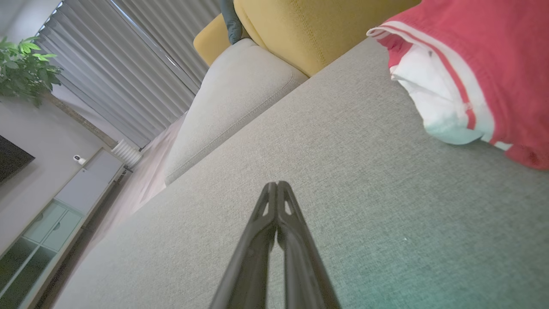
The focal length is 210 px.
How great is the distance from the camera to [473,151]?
0.13 m

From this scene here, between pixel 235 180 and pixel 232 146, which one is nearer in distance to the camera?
pixel 235 180

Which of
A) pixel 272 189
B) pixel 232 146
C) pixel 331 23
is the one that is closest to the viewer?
pixel 272 189

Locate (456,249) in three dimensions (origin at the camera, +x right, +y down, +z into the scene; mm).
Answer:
(97, 42, 110)

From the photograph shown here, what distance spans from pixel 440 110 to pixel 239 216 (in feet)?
0.62

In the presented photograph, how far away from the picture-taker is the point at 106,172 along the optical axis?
2.61 meters

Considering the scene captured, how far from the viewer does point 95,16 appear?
2.76 metres

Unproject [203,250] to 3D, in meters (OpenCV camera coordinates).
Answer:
(-0.074, 0.082, 0.219)

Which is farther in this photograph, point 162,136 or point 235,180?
point 162,136

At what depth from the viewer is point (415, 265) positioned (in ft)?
0.38

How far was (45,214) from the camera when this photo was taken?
1.80 metres

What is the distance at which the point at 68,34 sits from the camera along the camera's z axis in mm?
2802

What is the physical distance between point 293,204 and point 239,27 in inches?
95.95

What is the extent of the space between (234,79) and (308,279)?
2.858 feet

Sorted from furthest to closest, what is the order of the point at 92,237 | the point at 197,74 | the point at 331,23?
the point at 197,74 > the point at 92,237 > the point at 331,23

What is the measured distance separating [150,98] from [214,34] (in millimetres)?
1820

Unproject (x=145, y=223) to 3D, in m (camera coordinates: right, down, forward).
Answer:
(-0.224, 0.090, 0.362)

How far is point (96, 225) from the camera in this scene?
2.21 metres

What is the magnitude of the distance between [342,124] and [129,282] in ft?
1.07

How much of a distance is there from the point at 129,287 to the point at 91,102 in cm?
436.5

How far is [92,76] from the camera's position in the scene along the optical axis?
314.9cm

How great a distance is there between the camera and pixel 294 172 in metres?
0.21

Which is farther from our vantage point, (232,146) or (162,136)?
(162,136)
